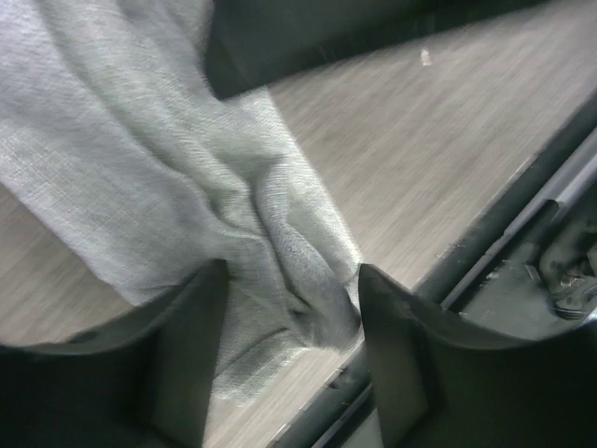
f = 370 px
### Which is farther away in this picture, pixel (181, 26) or pixel (440, 235)? Answer in a sentence.
Pixel (440, 235) is further away.

### Pixel (485, 315) to pixel (440, 235), how far? Tell me briefly.
Just about 74 mm.

### How far does the camera sit from pixel (231, 144)? Tell me briefly.
Around 142 mm.

### Pixel (181, 26) from pixel (306, 364), distance? Tell me briefly.
164 mm

### What's the depth to pixel (485, 315)? Tell me briefly.
Depth: 241 mm.

### Let me check the distance from pixel (453, 108) to pixel (87, 114). Tell me briefly.
Approximately 171 mm.

### Give me the range from the camera to pixel (87, 114). Tell me briefly.
Maybe 118 mm.

